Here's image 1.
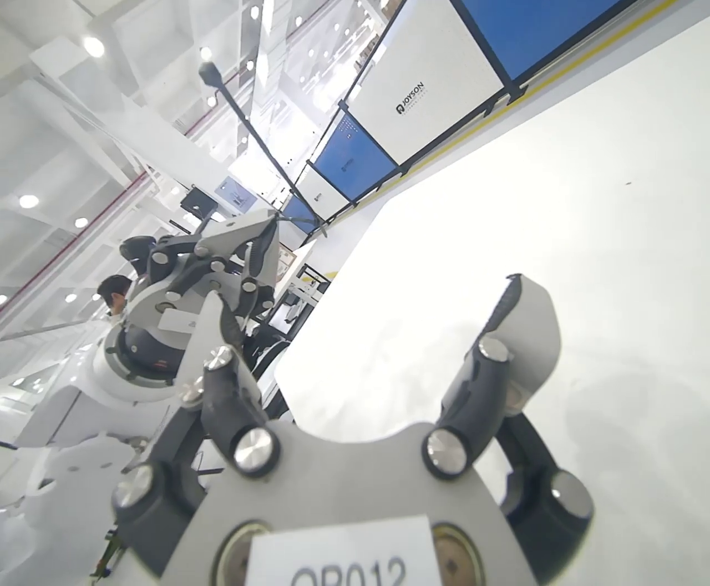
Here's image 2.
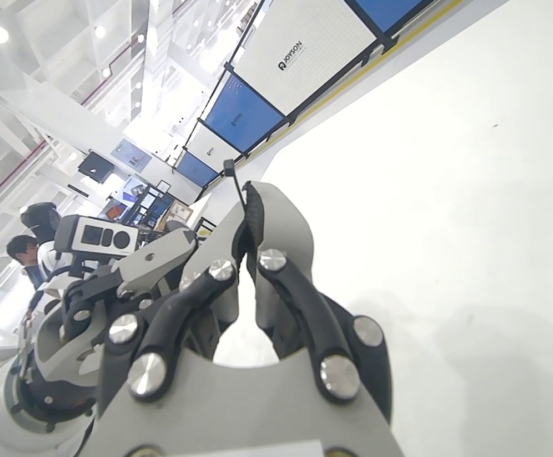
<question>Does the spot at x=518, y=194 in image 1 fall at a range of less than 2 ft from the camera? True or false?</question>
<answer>True.</answer>
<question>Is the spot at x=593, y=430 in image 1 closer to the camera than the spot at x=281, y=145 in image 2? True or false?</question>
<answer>True.</answer>
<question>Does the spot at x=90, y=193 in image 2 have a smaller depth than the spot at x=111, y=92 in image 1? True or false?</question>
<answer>False.</answer>
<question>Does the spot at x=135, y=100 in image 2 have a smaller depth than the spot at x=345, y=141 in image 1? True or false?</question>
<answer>False.</answer>
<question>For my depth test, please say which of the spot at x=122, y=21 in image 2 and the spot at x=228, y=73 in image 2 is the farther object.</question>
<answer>The spot at x=122, y=21 in image 2.</answer>
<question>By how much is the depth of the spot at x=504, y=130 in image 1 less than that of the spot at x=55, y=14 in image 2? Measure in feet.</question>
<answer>7.2 ft.</answer>
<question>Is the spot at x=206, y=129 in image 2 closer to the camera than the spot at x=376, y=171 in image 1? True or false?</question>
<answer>False.</answer>
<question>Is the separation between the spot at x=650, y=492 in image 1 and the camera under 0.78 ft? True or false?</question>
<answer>True.</answer>
